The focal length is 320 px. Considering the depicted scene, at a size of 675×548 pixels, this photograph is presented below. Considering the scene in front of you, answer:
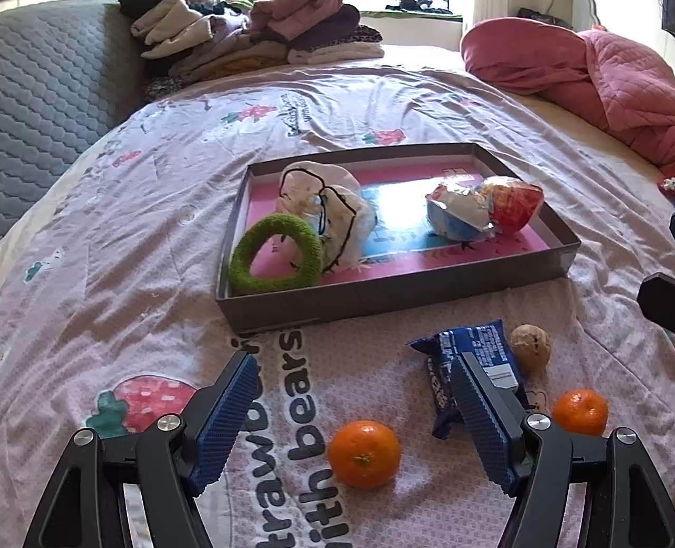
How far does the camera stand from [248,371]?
0.110 m

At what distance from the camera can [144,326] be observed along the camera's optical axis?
0.797ft

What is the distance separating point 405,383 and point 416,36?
10.077 feet

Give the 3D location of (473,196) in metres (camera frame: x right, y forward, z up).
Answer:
(0.112, 0.246, 0.064)

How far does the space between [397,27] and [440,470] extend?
308.5 centimetres

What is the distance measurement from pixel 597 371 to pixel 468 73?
3.045 feet

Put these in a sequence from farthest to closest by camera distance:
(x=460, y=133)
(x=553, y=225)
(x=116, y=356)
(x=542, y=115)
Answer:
(x=542, y=115) > (x=460, y=133) > (x=553, y=225) > (x=116, y=356)

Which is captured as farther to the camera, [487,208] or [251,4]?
[251,4]

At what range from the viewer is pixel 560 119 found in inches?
22.40

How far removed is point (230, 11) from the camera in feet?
3.473

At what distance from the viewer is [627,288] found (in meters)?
0.220

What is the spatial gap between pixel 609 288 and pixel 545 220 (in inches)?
3.77

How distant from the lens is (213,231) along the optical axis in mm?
325

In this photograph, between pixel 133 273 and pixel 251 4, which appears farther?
pixel 251 4

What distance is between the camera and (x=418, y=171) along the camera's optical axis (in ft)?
1.256

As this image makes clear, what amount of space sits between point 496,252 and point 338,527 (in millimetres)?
248

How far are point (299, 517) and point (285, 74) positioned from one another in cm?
95.6

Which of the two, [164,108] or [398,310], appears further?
[164,108]

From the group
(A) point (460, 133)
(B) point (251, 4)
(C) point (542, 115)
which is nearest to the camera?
(A) point (460, 133)

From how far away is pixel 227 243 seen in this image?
26.7 cm

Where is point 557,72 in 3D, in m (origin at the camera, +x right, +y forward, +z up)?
(0.578, 0.590, 0.542)

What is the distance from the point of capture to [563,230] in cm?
24.6

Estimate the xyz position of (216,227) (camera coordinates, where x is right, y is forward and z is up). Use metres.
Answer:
(-0.130, 0.330, 0.049)
